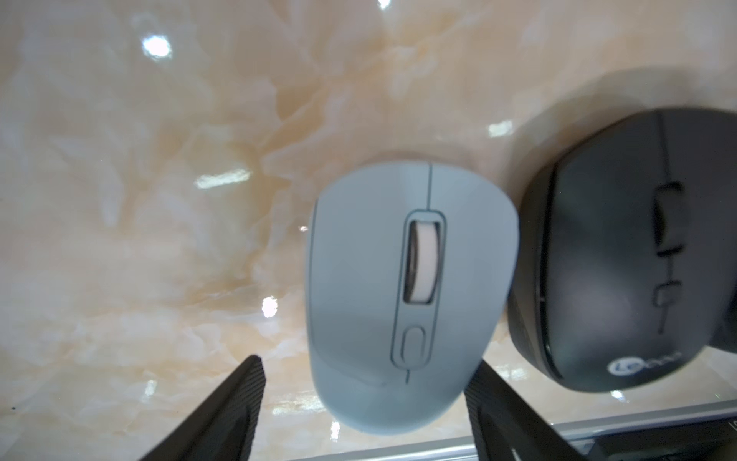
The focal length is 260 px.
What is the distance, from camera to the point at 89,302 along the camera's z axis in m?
0.099

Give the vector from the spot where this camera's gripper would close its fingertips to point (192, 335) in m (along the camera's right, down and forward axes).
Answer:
(-0.074, -0.006, 0.015)

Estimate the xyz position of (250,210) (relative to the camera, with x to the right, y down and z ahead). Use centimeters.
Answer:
(-3.7, -0.5, 8.3)

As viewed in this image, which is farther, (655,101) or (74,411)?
(74,411)

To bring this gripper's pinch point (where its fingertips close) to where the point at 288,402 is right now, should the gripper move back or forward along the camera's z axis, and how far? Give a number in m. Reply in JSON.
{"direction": "forward", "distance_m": 0.044}

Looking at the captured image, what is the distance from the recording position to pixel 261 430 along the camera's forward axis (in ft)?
0.503

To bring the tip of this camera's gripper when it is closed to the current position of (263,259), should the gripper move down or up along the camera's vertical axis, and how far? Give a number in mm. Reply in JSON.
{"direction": "up", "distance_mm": 39}

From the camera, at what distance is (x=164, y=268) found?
93 millimetres

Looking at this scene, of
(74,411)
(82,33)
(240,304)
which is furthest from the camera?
(74,411)

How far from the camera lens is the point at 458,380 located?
76 mm

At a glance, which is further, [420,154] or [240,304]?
[240,304]

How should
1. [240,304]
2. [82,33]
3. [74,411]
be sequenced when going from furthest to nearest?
[74,411] > [240,304] > [82,33]

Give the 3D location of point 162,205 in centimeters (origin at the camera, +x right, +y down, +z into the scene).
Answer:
(-6.3, -0.6, 8.1)

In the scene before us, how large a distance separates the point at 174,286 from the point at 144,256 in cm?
1.4

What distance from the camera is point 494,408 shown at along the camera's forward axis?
0.075 meters

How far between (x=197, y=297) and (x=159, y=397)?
0.076 m

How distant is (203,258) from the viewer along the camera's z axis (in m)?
0.091

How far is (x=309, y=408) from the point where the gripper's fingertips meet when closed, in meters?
0.073

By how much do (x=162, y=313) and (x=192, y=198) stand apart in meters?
0.055

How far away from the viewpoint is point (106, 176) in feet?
0.247

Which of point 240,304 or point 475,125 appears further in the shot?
point 240,304

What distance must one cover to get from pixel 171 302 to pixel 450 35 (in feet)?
0.413

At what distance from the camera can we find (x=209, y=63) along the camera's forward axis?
0.063 metres

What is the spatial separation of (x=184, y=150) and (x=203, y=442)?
7.0 centimetres

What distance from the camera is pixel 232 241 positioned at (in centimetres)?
8.8

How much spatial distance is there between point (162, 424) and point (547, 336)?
197 mm

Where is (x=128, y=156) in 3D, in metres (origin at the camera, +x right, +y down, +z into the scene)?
(-0.067, -0.018, 0.073)
